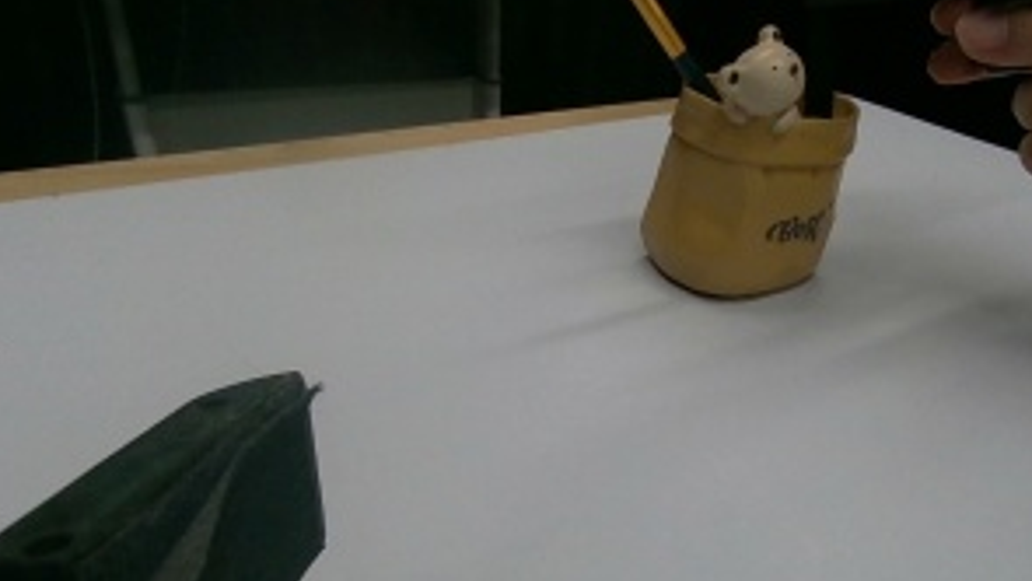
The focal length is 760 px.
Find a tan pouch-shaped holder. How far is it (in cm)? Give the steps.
Location: (743, 204)
Edges: (719, 294), (764, 121)
Apparent span = √((764 − 719)² + (294 − 121)²) = 179 px
True span ≈ 7.1 cm
Distance = focal length × true span ÷ apparent span = 760 × 7.1 ÷ 179 = 30.1 cm
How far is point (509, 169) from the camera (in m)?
0.44
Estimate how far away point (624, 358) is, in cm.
28.1
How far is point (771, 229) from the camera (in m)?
0.31
